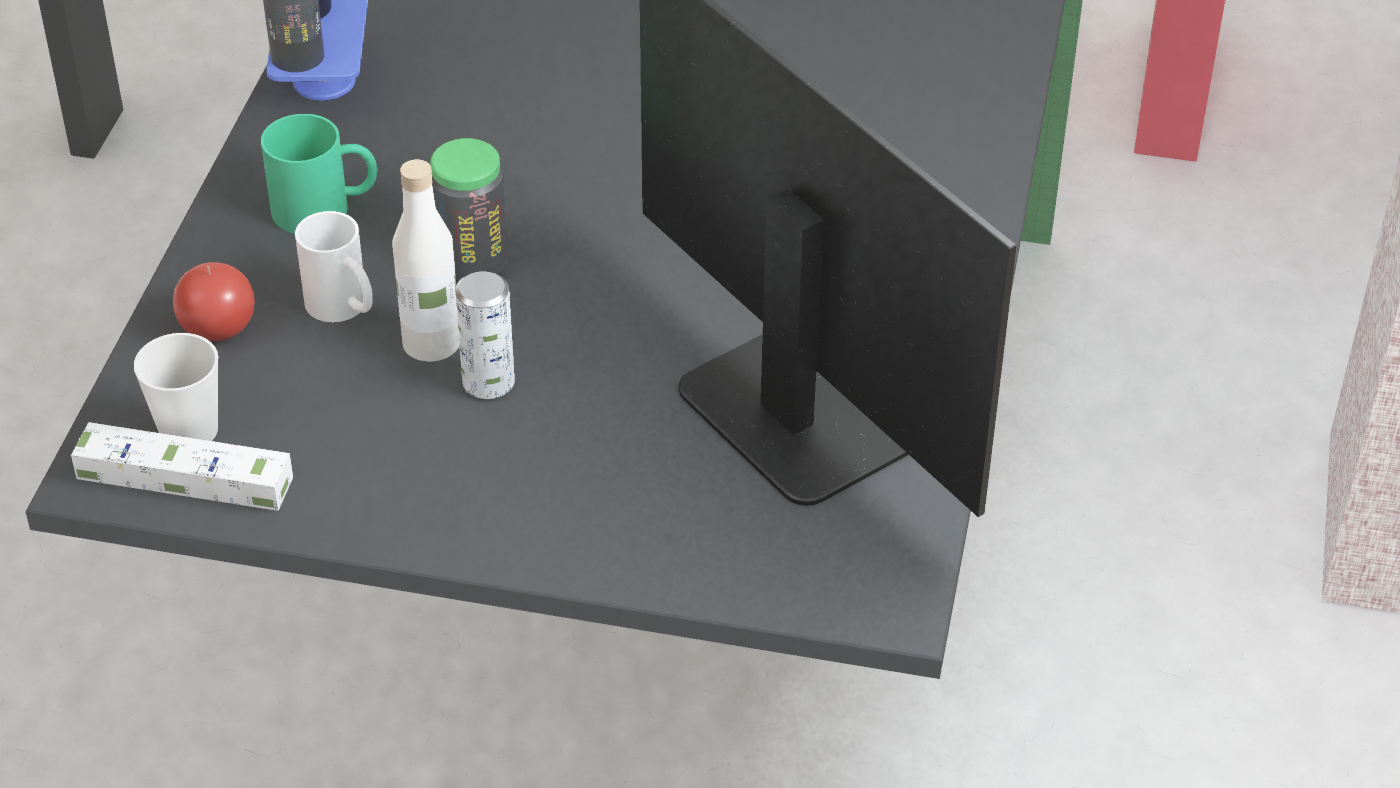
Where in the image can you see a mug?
(308, 169)

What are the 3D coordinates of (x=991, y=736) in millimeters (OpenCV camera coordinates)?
(371, 436, 3313)

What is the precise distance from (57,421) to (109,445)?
1.209 m

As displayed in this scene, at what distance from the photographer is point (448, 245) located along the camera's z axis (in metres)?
2.601

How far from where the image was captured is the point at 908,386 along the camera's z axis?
242.4cm

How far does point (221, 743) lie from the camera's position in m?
3.298

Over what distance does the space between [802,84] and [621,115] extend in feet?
2.143

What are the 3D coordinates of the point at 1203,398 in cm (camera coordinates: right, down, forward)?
(72.6, 0.6, 375.4)

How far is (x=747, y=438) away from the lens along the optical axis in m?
2.594

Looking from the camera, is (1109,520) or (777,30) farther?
(1109,520)

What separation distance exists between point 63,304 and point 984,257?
2.043 metres

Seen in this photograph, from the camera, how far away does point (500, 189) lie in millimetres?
2707

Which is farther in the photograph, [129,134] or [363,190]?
[129,134]

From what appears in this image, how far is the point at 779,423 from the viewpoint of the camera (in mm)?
2610

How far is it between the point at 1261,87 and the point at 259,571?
1.854 meters

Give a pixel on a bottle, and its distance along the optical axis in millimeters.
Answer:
[424, 270], 2598 millimeters

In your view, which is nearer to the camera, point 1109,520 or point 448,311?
point 448,311

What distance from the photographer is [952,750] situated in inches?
129.79

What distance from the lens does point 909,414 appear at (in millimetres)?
2444
